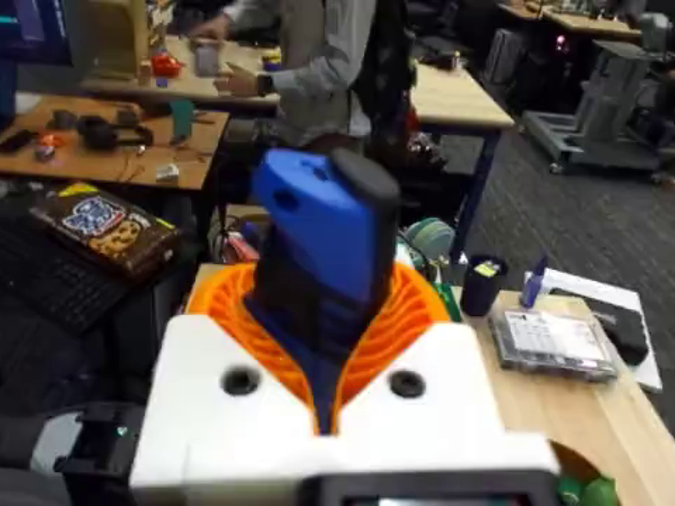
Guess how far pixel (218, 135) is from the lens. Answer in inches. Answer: Depth: 68.9 in.
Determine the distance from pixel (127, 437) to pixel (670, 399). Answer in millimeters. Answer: Looks like 2223 mm.
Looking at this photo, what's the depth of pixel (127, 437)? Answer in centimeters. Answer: Pixel (127, 437) sits about 45.4 cm away.
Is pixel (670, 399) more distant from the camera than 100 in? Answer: no
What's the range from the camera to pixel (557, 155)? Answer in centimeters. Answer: 382.9 cm.
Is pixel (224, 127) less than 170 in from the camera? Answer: yes
